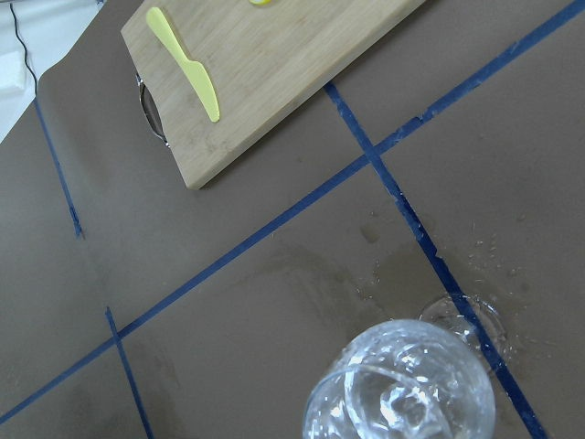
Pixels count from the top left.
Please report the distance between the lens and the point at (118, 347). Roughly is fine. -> Around 54 centimeters
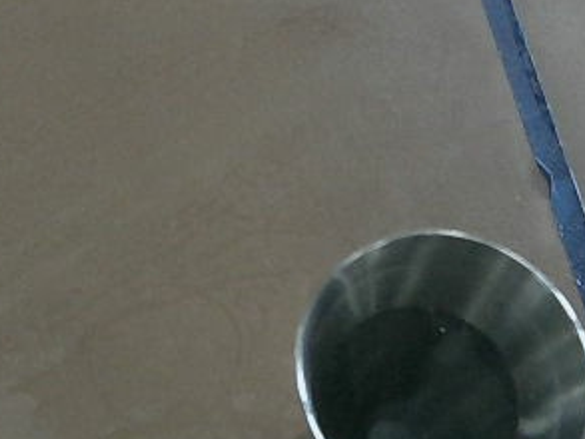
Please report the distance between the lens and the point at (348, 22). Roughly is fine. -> Around 31 centimeters
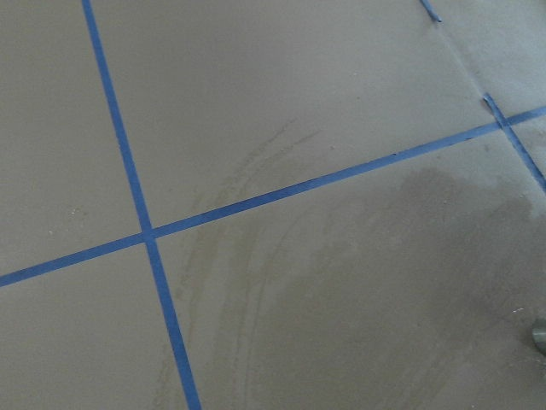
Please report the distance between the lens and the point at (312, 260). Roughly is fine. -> Around 38 centimeters
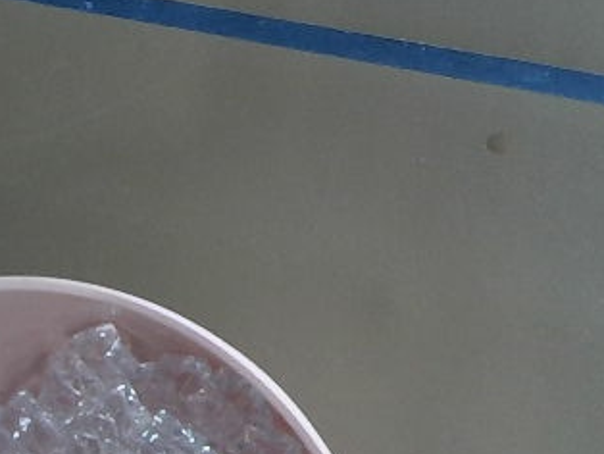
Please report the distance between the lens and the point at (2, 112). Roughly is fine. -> Around 34 centimeters
